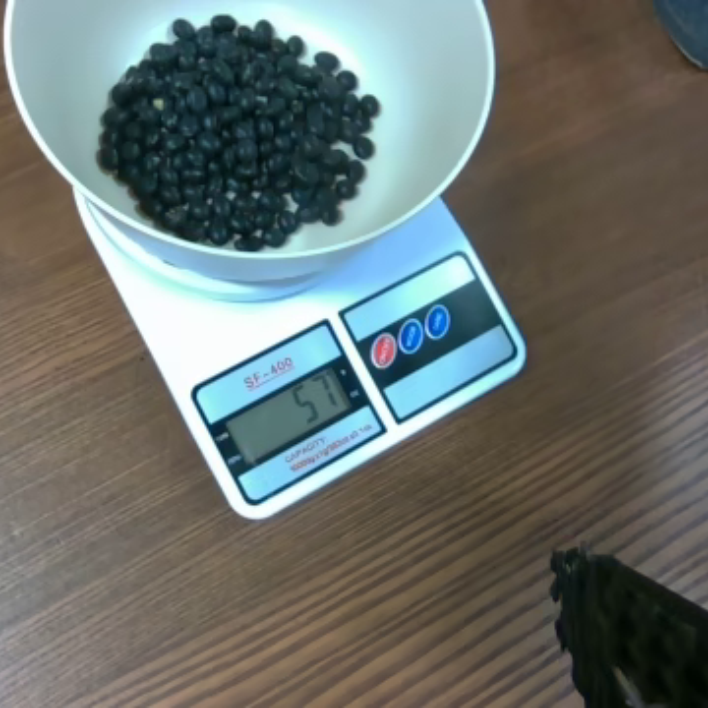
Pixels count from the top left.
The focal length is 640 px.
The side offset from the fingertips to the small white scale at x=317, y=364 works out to 1.8 centimeters to the right.
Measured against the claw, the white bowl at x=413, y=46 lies right.
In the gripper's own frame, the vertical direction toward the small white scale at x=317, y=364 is down.
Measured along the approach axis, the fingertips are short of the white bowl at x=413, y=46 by 22.2 centimeters.
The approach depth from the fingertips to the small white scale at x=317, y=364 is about 17.5 centimeters.
